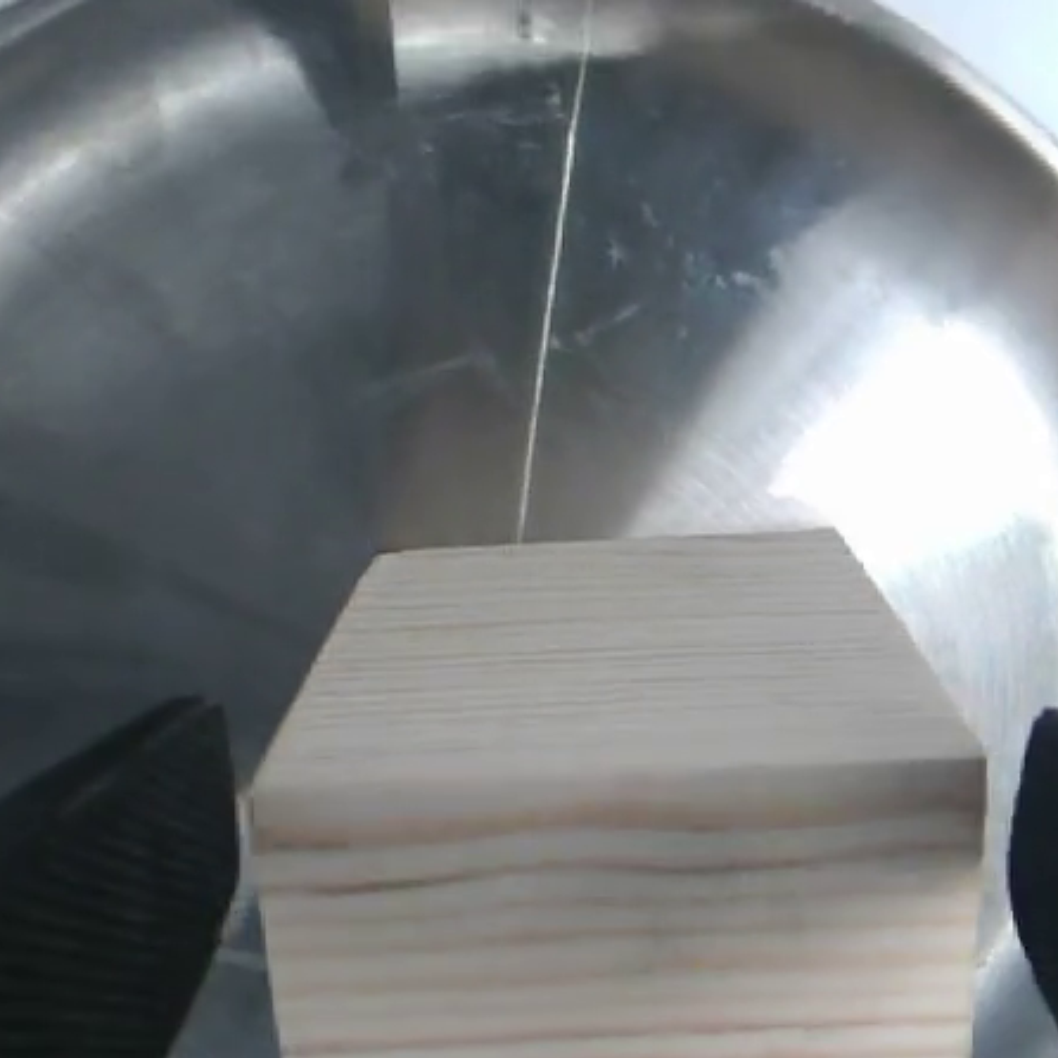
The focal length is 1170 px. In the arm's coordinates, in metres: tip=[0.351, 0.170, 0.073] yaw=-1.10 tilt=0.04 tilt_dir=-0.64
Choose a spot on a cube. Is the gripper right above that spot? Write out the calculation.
Cube: pixel (615, 831)
Going straight down, the gripper lands at: (626, 849)
Error right in the picture ≈ -0.002 m
Error up in the picture ≈ 0.008 m
Picture right, in the arm's axes = (cos(yaw), sin(yaw)) = (cos(-1.10), sin(-1.10)) = (0.454, -0.891)
Picture up, in the arm's axes = (-sin(yaw), cos(yaw)) = (0.891, 0.454)
Move = error right × picture right + error up × picture up = -0.002 × (0.454, -0.891) + 0.008 × (0.891, 0.454) = (0.006, 0.005) m
Goal = tip + move = (0.351, 0.170) + (0.006, 0.005) = (0.357, 0.175) m
Distance to move = √(0.006² + 0.005²) = 0.008 m
Lined up (within 0.02 m)? 0.008 < 0.02, so yes
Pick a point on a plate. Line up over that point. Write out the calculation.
Plate: pixel (143, 357)
Going straight down, the gripper lands at: (626, 849)
Error right in the picture ≈ -0.071 m
Error up in the picture ≈ 0.033 m
Picture right, in the arm's axes = (cos(yaw), sin(yaw)) = (cos(-1.10), sin(-1.10)) = (0.454, -0.891)
Picture up, in the arm's axes = (-sin(yaw), cos(yaw)) = (0.891, 0.454)
Move = error right × picture right + error up × picture up = -0.071 × (0.454, -0.891) + 0.033 × (0.891, 0.454) = (-0.003, 0.078) m
Goal = tip + move = (0.351, 0.170) + (-0.003, 0.078) = (0.348, 0.248) m
Distance to move = √((-0.003)² + 0.078²) = 0.078 m
Lined up to begin with (within 0.02 m)? 0.078 ≥ 0.02, so no
